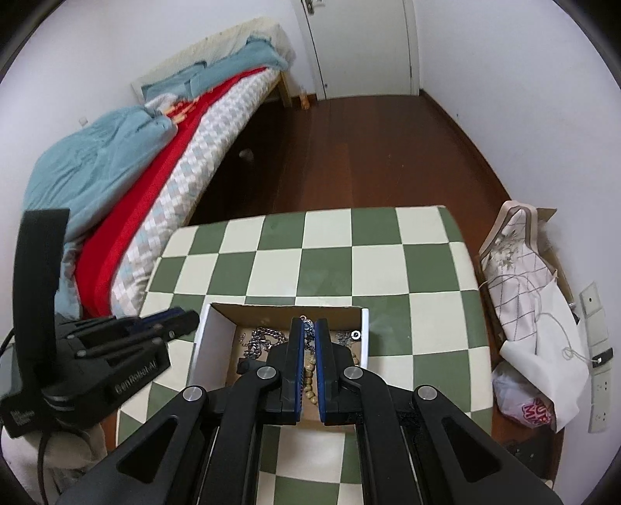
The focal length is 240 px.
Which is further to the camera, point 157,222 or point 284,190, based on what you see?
point 284,190

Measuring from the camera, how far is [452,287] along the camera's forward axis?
0.282 metres

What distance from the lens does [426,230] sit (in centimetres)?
33.9

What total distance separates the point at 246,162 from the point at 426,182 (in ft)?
3.466

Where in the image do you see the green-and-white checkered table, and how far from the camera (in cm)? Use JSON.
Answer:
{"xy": [326, 253], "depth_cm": 35.4}

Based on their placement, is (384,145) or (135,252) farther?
(384,145)

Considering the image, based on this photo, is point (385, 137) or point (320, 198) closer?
point (320, 198)

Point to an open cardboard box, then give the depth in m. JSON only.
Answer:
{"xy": [212, 330], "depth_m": 0.261}

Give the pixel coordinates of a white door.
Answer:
(361, 47)

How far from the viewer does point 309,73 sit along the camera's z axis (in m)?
1.571

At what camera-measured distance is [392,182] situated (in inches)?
40.95

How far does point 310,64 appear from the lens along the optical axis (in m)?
1.489

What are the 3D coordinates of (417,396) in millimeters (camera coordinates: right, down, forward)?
(34, 41, 61)

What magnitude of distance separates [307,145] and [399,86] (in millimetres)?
1183

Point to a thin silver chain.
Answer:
(307, 324)

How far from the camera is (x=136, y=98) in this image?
1.522 metres

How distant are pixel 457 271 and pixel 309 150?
125.0 centimetres

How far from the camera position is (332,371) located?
0.079 meters

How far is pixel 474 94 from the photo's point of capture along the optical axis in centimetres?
79.9

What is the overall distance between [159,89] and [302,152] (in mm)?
1651

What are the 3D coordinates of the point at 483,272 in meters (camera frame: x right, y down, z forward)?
(0.522, 0.025, 0.577)
